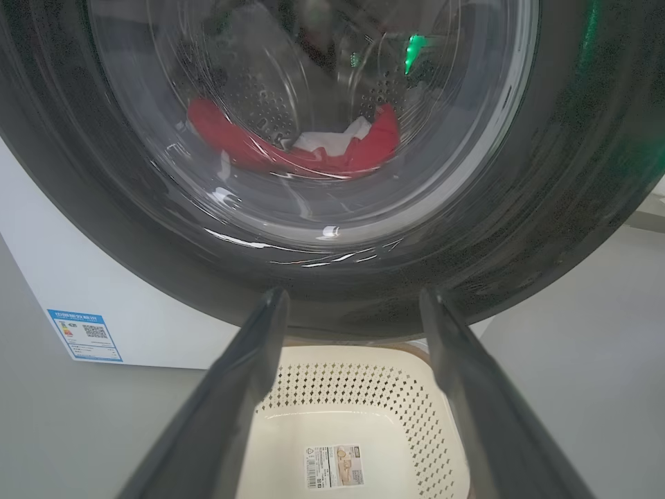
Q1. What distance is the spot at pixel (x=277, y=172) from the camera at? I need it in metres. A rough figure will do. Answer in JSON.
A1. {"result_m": 0.39}

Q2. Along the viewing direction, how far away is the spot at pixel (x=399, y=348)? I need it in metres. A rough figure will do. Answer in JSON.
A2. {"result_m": 0.46}

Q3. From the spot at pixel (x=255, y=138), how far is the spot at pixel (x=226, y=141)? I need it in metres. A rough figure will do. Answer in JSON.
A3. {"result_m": 0.03}

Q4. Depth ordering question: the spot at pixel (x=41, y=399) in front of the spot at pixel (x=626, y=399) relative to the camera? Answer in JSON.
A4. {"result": true}

